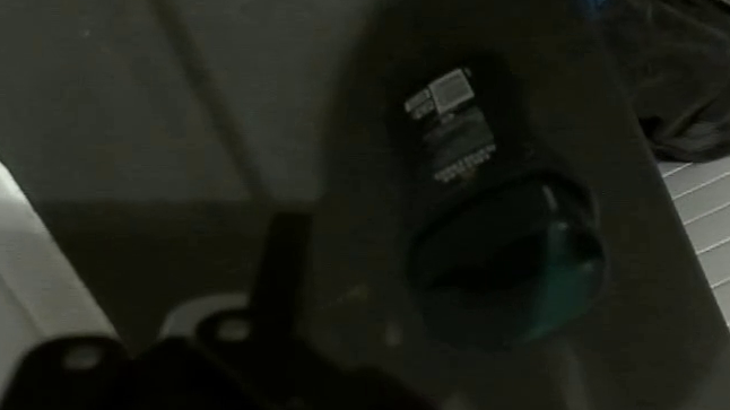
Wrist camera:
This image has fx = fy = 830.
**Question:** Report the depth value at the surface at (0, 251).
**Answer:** Estimated at 292 mm.

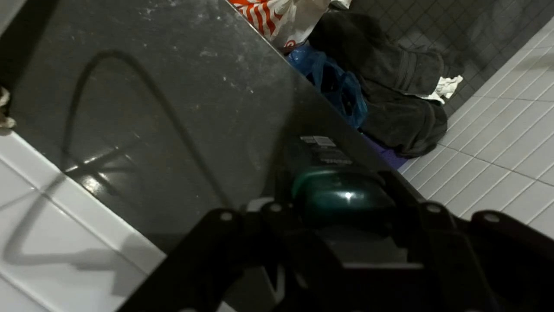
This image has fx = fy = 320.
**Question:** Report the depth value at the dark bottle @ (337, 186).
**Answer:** Estimated at 143 mm.

